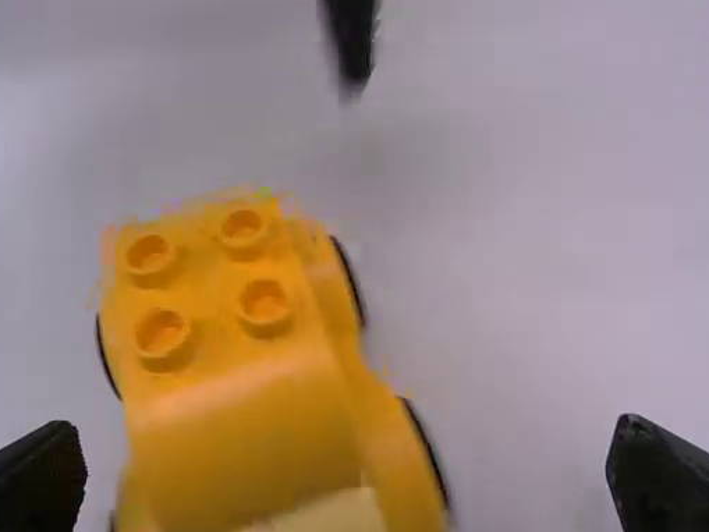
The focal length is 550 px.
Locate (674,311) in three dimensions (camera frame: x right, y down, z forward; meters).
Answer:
(0.087, 0.012, 0.150)

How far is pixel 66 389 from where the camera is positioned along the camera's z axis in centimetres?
14.6

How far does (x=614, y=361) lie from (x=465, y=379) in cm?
3.9

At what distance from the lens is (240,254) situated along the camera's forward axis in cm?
9.2

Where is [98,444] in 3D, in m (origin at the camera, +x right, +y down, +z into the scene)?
(-0.064, 0.045, 0.136)

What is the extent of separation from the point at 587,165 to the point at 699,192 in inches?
1.37

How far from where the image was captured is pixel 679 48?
0.734ft

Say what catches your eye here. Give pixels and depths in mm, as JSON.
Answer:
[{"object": "yellow car", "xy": [262, 383], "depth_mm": 83}]

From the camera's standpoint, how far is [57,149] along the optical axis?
20.9 centimetres

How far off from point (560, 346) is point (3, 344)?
0.157 m

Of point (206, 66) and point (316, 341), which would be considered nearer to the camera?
point (316, 341)

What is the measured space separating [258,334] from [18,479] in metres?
0.039

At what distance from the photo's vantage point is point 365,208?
18.0cm

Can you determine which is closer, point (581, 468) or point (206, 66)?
point (581, 468)

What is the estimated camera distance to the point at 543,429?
133mm

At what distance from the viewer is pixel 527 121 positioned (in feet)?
0.659

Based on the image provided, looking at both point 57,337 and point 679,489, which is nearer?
point 679,489

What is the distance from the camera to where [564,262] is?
0.531 ft
